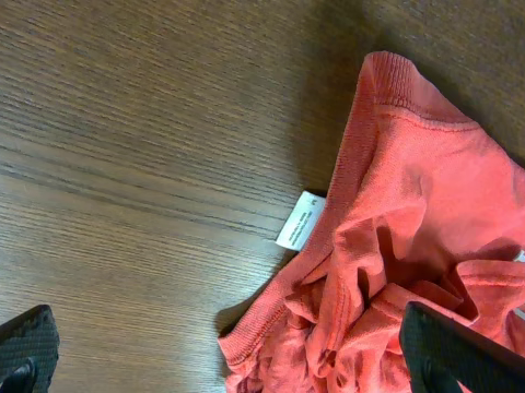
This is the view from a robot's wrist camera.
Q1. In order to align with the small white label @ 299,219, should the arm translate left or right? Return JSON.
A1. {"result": "right"}

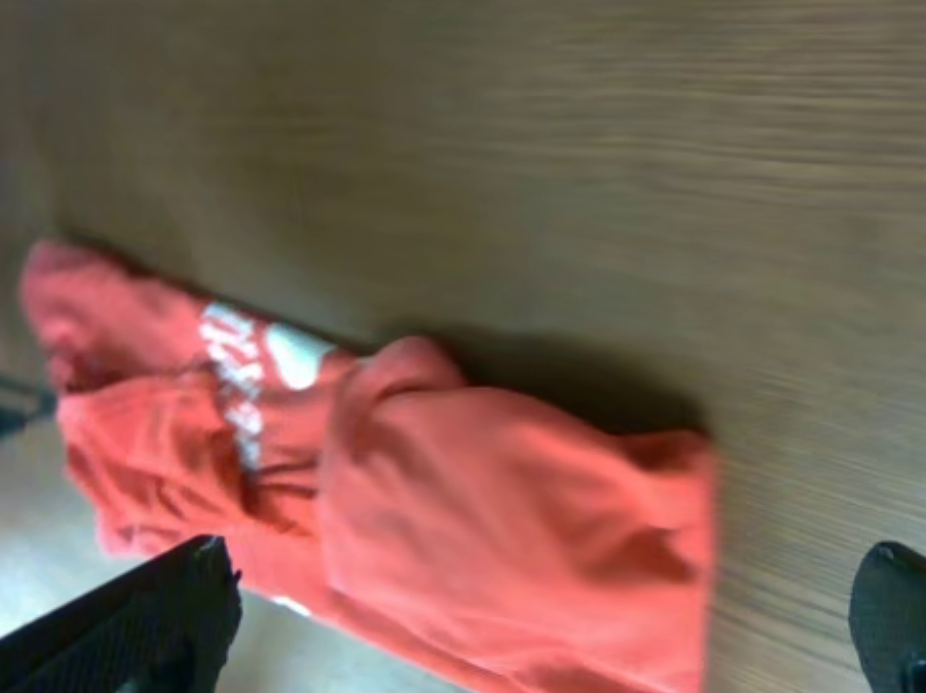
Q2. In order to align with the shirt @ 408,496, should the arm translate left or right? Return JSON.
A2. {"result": "left"}

